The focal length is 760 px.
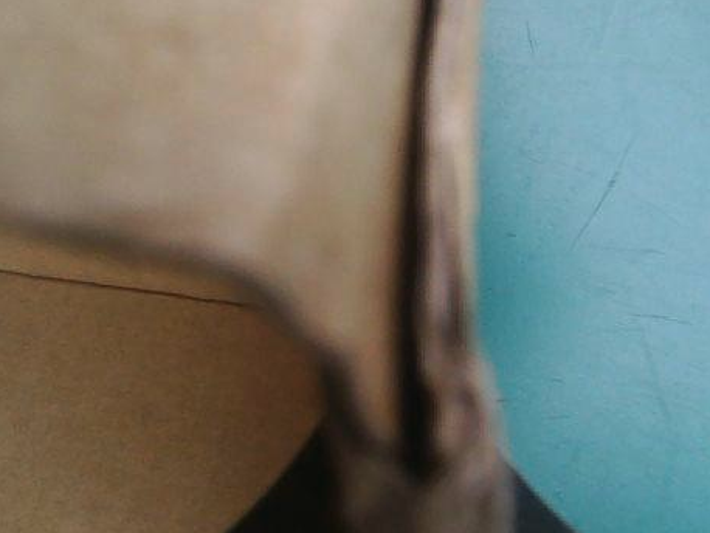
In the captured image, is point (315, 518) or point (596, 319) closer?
point (315, 518)

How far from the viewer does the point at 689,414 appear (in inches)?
9.64

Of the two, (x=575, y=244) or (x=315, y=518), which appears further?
(x=575, y=244)

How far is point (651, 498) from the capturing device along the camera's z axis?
25.0 cm

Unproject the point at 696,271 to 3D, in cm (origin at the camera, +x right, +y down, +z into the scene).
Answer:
(10.8, 0.2, 23.9)

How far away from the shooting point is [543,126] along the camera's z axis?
0.240 meters

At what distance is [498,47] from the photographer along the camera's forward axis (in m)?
0.239

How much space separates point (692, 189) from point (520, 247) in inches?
2.21

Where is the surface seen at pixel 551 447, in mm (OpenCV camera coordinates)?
(64, 59, 252)

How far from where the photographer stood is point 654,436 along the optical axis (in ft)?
0.811

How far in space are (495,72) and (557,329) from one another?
0.280 ft

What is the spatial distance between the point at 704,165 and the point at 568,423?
0.093 m

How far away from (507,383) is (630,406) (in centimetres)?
4.0

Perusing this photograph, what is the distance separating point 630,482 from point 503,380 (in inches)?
2.05

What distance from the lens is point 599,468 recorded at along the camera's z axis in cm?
25.1

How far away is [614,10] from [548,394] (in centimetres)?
12.4

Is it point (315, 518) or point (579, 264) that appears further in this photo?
point (579, 264)

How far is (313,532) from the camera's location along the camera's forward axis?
0.077 m

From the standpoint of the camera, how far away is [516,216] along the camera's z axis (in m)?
0.245

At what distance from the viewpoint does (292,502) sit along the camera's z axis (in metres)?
0.083

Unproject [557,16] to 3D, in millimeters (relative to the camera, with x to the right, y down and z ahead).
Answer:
(64, -79, 236)
